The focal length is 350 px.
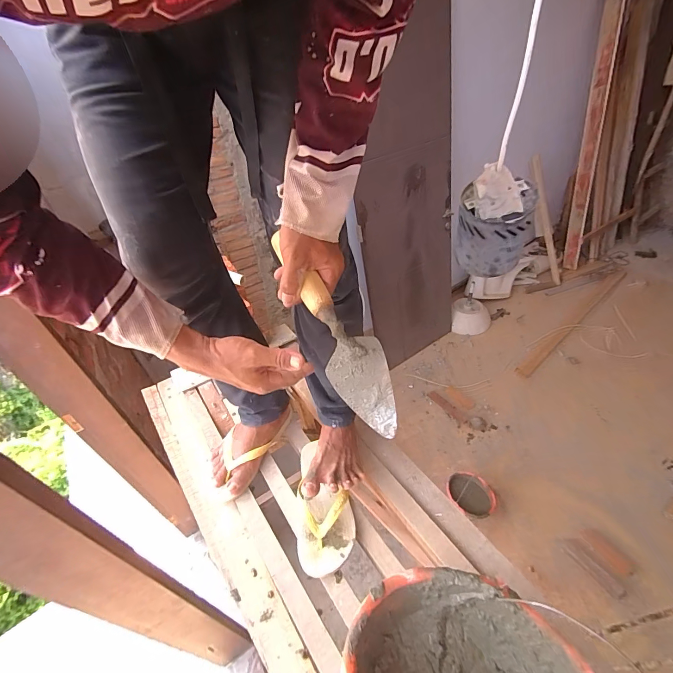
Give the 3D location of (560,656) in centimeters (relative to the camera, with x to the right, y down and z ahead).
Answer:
(23.5, 33.6, 36.4)

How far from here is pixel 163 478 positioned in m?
1.470

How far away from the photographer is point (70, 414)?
108.7cm

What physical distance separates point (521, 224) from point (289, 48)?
50.2 centimetres

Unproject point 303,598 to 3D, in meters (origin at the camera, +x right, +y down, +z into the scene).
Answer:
(-0.052, 0.410, 0.543)

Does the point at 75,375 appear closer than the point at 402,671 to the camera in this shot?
No

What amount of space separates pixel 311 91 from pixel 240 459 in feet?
2.063

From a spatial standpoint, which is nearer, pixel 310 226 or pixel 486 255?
pixel 310 226

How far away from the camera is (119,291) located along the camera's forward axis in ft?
1.225

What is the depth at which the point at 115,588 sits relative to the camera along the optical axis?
739 mm

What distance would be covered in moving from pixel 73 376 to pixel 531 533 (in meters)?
2.427

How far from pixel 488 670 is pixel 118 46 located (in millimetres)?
851

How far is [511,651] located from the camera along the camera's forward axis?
40.8 centimetres

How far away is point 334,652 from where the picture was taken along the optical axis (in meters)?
0.488

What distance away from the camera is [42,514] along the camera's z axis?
1.758 ft

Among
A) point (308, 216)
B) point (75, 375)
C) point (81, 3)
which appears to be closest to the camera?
point (81, 3)

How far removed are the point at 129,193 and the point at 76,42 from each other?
161mm

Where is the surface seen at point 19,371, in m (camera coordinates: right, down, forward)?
(-0.878, 0.098, 0.961)

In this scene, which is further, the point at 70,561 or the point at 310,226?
the point at 70,561

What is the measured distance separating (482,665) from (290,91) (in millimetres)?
723

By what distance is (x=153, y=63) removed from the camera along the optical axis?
1.303ft

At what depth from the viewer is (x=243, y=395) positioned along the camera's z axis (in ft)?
2.246

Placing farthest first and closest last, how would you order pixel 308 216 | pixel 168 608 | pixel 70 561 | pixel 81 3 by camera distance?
pixel 168 608
pixel 70 561
pixel 308 216
pixel 81 3
